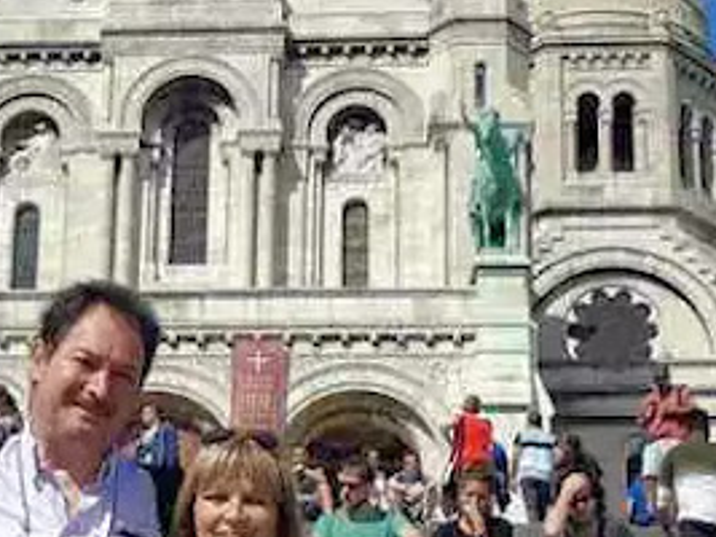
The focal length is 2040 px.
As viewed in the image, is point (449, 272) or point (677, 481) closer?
point (677, 481)

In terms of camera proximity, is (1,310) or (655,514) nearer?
(655,514)

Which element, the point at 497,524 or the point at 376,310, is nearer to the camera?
the point at 497,524

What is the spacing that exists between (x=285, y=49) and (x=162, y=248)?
167 inches

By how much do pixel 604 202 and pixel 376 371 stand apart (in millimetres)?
15966

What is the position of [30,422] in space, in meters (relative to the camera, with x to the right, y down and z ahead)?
(-0.72, 0.34, 4.50)

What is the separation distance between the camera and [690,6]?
50.0 metres

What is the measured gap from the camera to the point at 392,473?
26077mm

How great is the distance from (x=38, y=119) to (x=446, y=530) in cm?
2434

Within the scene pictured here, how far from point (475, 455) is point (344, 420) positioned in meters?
11.5

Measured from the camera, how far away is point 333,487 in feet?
59.9

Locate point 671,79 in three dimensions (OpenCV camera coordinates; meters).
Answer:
(7.21, -4.35, 46.99)

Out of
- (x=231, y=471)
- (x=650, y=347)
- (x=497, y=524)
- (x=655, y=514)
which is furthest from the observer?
(x=650, y=347)

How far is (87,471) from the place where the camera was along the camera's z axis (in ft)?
14.8

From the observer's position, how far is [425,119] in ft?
119

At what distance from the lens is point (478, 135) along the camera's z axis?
1311 inches

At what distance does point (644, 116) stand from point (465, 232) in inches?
512

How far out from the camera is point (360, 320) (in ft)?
103

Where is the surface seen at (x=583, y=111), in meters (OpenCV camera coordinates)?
(5.20, -3.63, 47.19)

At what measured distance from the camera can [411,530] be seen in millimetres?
14266

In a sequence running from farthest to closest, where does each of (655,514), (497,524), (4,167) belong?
(4,167) → (655,514) → (497,524)

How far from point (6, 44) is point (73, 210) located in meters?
3.64

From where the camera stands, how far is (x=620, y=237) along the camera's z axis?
45.6 m
